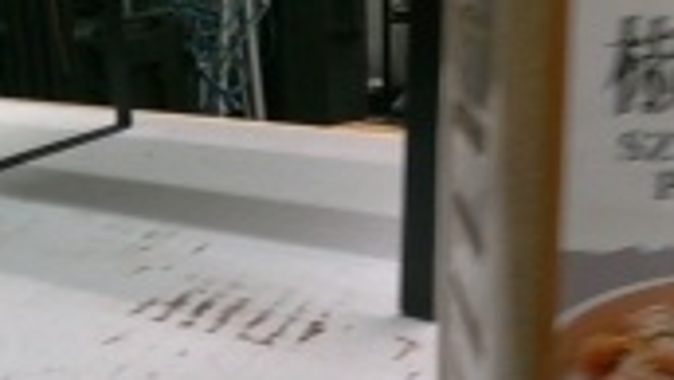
what depth is the point at 272,248 at
Report lengths in cm. Answer in JSON. Answer: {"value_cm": 36.5}
what depth is the point at 311,111 at
Report lengths in cm. Answer in JSON. Answer: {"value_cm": 268.1}
what depth is the point at 460,1 at
Report lengths in cm. Answer in JSON. Answer: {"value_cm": 16.6}
what depth is the point at 244,276 at
Report lengths in cm. Answer in JSON. Answer: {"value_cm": 33.8}
